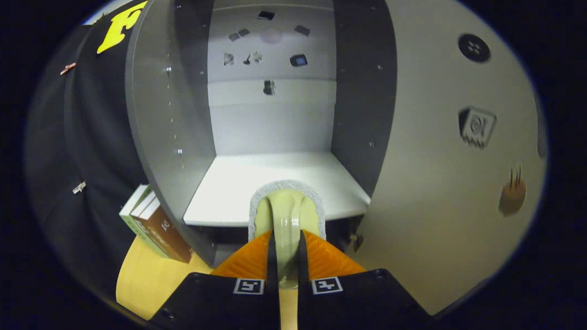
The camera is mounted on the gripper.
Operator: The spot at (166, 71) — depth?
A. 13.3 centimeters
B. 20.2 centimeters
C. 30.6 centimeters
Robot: B
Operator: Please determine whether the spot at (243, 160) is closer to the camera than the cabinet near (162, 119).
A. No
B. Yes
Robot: A
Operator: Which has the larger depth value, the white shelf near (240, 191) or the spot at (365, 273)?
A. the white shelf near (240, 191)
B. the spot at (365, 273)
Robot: A
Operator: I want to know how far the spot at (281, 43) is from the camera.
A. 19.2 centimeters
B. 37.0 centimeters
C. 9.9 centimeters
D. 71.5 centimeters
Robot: B
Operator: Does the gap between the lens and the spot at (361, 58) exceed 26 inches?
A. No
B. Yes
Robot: A
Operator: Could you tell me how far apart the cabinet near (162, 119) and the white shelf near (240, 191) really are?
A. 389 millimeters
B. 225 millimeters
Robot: B
